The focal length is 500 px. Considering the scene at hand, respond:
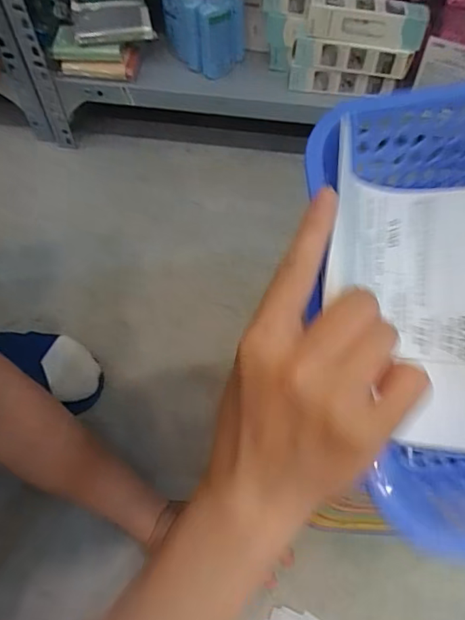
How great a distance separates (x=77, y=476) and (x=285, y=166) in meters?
0.58

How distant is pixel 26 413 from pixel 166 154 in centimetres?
54.0

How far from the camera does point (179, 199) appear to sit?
2.522 ft

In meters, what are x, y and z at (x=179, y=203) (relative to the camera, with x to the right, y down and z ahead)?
(-0.079, -0.162, 0.765)

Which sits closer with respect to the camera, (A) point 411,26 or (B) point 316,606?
(B) point 316,606

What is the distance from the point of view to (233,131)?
2.713ft

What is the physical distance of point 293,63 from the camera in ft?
2.20

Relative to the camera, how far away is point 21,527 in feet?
1.76

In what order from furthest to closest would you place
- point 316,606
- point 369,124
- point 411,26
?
point 411,26, point 316,606, point 369,124

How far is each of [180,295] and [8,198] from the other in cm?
30.8

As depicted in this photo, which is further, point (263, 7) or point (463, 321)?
point (263, 7)

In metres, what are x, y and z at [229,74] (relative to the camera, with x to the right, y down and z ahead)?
(-0.004, -0.336, 0.709)

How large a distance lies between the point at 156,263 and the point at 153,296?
54mm

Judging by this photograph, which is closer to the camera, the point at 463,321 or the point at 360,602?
the point at 463,321

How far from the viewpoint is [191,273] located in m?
0.69

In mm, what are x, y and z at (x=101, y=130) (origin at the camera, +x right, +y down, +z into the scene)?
(-217, -301, 849)

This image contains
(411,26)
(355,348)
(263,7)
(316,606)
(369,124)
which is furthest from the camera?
(263,7)

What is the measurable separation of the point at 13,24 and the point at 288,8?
0.35m

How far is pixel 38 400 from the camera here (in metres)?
0.41

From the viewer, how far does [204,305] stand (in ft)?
2.17

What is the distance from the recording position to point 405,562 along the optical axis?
510 mm

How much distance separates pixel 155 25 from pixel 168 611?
69.0cm

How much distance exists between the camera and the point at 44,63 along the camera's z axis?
0.68 metres
